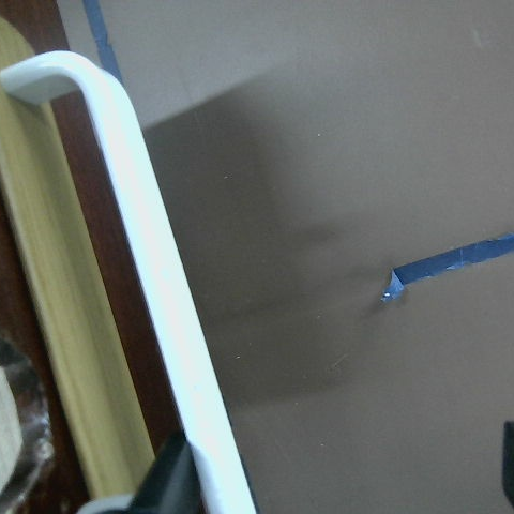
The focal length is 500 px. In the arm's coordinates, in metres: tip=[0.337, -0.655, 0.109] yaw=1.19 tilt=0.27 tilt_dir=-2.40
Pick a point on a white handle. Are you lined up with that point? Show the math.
White handle: pixel (44, 77)
Going straight down, the gripper lands at: (383, 370)
Offset right in the picture ≈ -0.092 m
Offset up in the picture ≈ 0.117 m
Picture right, in the arm's axes = (cos(yaw), sin(yaw)) = (cos(1.19), sin(1.19)) = (0.372, 0.928)
Picture up, in the arm's axes = (-sin(yaw), cos(yaw)) = (-0.928, 0.372)
Move = offset right × picture right + offset up × picture up = -0.092 × (0.372, 0.928) + 0.117 × (-0.928, 0.372) = (-0.143, -0.042) m
Goal = tip + move = (0.337, -0.655) + (-0.143, -0.042) = (0.194, -0.697) m
Distance to move = √((-0.143)² + (-0.042)²) = 0.149 m
Lined up (within 0.02 m)? 0.149 ≥ 0.02, so no
